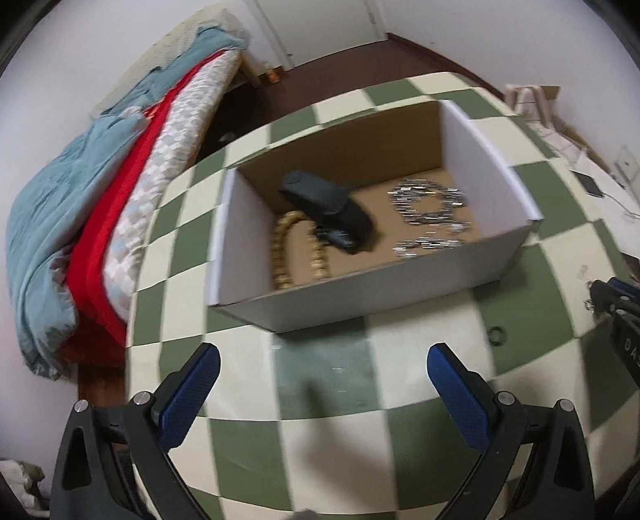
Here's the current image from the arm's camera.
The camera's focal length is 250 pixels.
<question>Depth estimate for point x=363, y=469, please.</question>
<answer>Somewhere near 11.9 cm.</answer>
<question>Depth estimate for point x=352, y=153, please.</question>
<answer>Somewhere near 18.6 cm.</answer>
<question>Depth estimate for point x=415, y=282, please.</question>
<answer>Somewhere near 12.6 cm.</answer>
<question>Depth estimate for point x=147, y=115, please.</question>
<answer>Somewhere near 107.4 cm.</answer>
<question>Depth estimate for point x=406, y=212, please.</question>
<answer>Somewhere near 19.0 cm.</answer>
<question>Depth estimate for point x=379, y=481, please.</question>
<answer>Somewhere near 11.1 cm.</answer>
